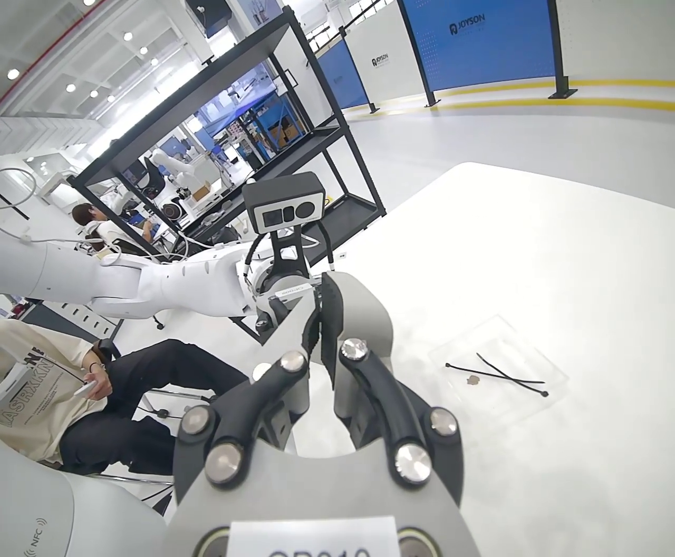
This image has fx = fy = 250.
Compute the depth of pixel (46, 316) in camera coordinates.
around 2.038 m

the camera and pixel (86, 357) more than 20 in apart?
yes

